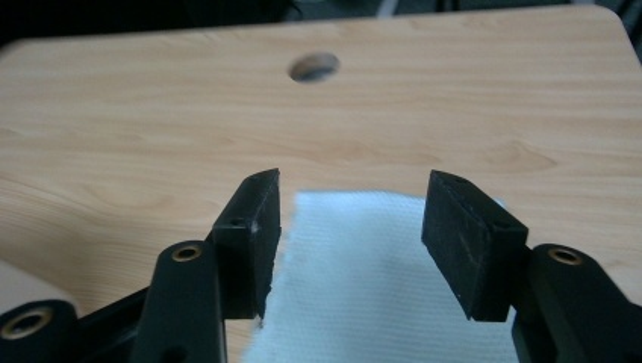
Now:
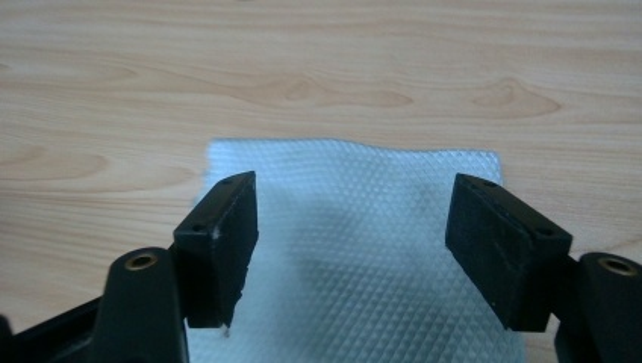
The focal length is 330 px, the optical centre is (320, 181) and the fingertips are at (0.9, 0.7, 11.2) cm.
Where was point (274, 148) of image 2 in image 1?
[341, 197]
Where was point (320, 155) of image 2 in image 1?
[374, 202]
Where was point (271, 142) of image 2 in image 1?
[339, 193]
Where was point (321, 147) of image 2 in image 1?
[375, 196]
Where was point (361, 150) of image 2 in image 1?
[403, 198]
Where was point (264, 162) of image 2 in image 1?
[335, 207]
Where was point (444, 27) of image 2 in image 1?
[464, 103]
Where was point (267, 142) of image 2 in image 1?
[336, 193]
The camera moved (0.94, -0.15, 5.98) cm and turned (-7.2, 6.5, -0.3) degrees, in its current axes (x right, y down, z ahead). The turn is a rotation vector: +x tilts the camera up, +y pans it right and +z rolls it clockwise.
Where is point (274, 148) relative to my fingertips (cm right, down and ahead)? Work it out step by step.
Same point in image 1: (341, 197)
Lens distortion: small
Without the rotation = (341, 197) rotated by (7.2, -6.5, 0.3) degrees = (304, 155)
Shift in x = 304 − 274 = 30 px
Pixels from centre = 304 − 320 = -16 px
Depth = (focal length × move right − pixels from centre × move ahead) ÷ shift = (330 × 0.94 − (-16) × 5.98) ÷ 30 = (310.2 − (-95.68)) ÷ 30 = 405.88 ÷ 30 = 13.5 cm
Right of the camera = (x − centre x) × depth ÷ focal length = (274 − 320) × 13.5 ÷ 330 = -1.9 cm
Down from the camera = (y − centre y) × depth ÷ focal length = (148 − 181) × 13.5 ÷ 330 = -1.4 cm
From the fingertips = (right, down, depth) − fingertips = (-1.9, -1.4, 13.5) − (0.9, 0.7, 11.2) = (-2.8, -2.1, 2.3) cm
Between the fingers? no
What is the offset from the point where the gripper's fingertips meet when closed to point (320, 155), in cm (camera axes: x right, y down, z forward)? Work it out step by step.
Same point in image 1: (374, 202)
Lens distortion: small
Without the rotation = (374, 202) rotated by (7.2, -6.5, 0.3) degrees = (336, 161)
Shift in x = 336 − 320 = 16 px
Pixels from centre = 336 − 320 = 16 px
Depth = (focal length × move right − pixels from centre × move ahead) ÷ shift = (330 × 0.94 − 16 × 5.98) ÷ 16 = (310.2 − 95.68) ÷ 16 = 214.52 ÷ 16 = 13.4 cm
Right of the camera = (x − centre x) × depth ÷ focal length = (320 − 320) × 13.4 ÷ 330 = 0.0 cm
Down from the camera = (y − centre y) × depth ÷ focal length = (155 − 181) × 13.4 ÷ 330 = -1.1 cm
From the fingertips = (right, down, depth) − fingertips = (0.0, -1.1, 13.4) − (0.9, 0.7, 11.2) = (-0.9, -1.8, 2.2) cm
Between the fingers? no
